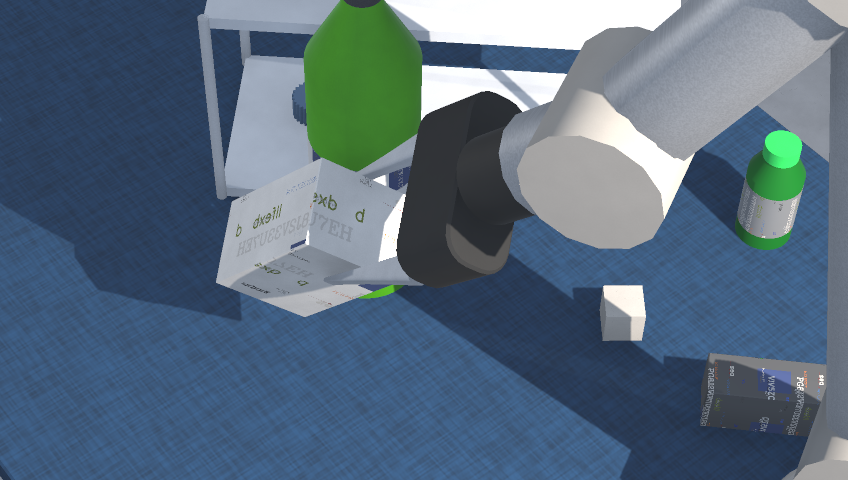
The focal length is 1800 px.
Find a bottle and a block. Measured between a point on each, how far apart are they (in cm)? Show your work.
Bottle: at (771, 192), depth ≈ 146.6 cm
Block: at (622, 313), depth ≈ 143.3 cm
Difference in the image plane ≈ 15.9 cm
Depth difference = 146.6 − 143.3 = 3.3 cm
Total distance = √(difference in the image plane² + depth difference²) = √(15.9² + 3.3²) = 16.2 cm
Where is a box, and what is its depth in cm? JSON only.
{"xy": [309, 237], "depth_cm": 125.4}
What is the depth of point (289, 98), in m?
1.61
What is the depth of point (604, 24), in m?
1.39
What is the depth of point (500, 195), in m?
1.12
